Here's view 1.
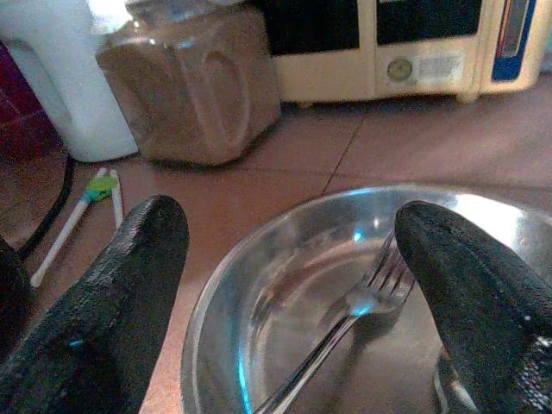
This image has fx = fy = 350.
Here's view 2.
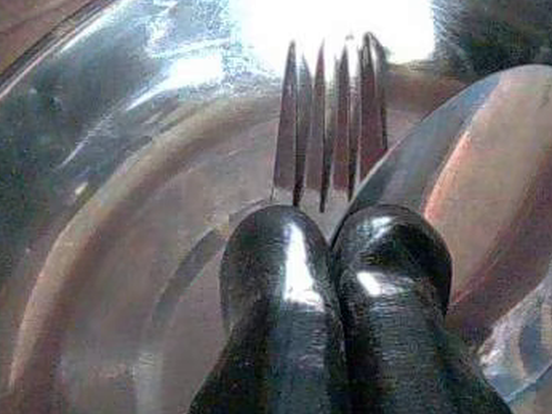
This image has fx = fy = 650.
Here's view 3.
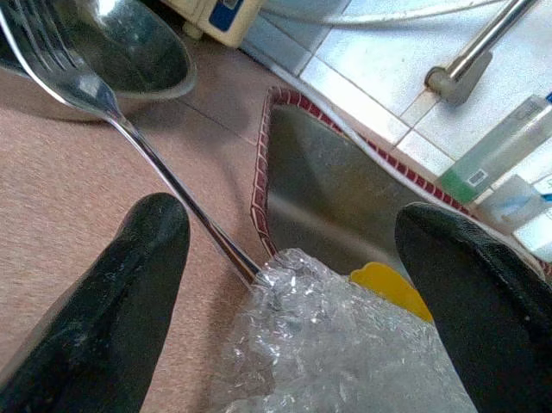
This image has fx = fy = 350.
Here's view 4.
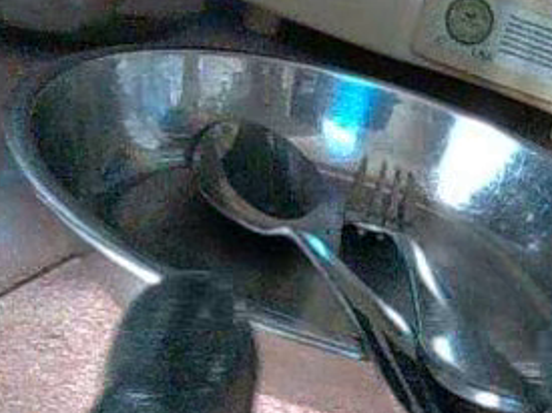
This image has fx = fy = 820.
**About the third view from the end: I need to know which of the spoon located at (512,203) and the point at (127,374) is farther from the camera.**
The point at (127,374).

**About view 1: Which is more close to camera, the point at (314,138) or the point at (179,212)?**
The point at (179,212).

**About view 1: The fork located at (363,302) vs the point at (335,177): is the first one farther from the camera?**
No.

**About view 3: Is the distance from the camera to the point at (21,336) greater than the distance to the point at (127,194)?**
No.

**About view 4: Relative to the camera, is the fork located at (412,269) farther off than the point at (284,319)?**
Yes.

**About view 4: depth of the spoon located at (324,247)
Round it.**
Approx. 20 centimetres.

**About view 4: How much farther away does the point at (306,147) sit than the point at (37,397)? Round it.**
Approx. 11 centimetres.

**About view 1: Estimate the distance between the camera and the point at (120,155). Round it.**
Approx. 35 centimetres.

